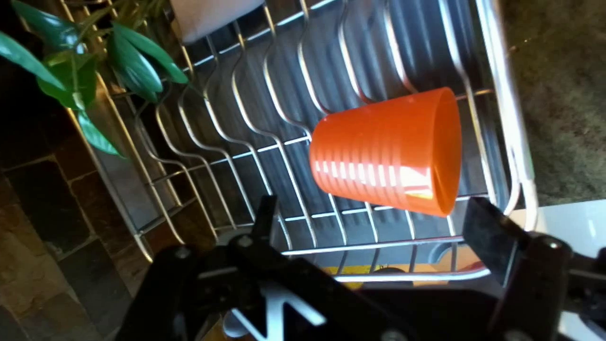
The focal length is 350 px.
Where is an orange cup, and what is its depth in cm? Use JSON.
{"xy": [378, 156], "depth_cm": 19.7}
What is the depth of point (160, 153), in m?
0.35
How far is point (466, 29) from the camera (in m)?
0.22
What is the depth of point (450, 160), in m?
0.20
